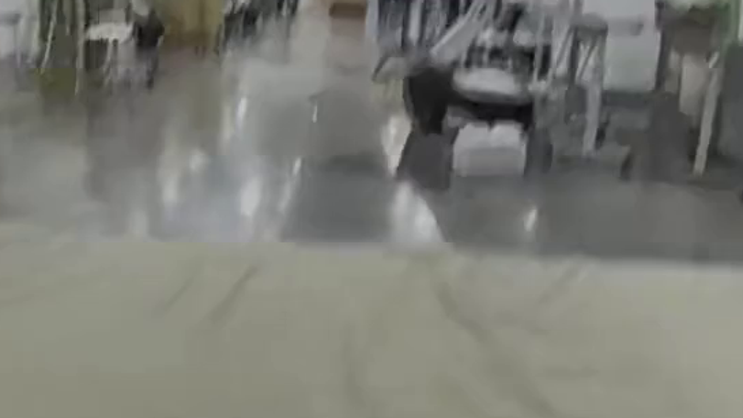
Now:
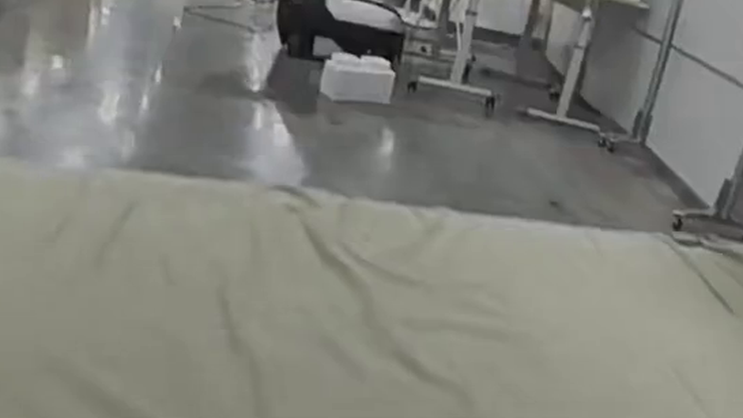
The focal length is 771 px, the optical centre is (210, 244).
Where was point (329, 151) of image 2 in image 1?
[464, 221]
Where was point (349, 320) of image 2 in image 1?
[477, 370]
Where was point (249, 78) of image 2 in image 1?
[384, 158]
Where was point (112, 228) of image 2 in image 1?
[232, 292]
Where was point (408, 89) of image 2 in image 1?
[544, 157]
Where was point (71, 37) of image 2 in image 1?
[206, 132]
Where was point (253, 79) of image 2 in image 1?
[389, 160]
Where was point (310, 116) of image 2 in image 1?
[445, 190]
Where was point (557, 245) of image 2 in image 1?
[696, 285]
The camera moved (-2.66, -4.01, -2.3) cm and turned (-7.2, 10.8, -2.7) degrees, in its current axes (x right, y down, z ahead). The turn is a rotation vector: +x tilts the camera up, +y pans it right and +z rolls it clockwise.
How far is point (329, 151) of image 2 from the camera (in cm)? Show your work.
Same point in image 1: (464, 221)
Lens distortion: too large to triangulate
Depth ≈ 284.5 cm
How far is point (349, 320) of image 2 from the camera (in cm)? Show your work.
Same point in image 1: (477, 370)
Lens distortion: too large to triangulate
Depth ≈ 77.1 cm
